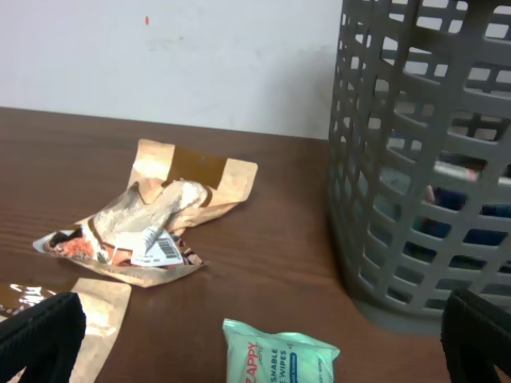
- Would you say the wipes at (278, 356) is less than 70 mm from the gripper's fingertips?
= No.
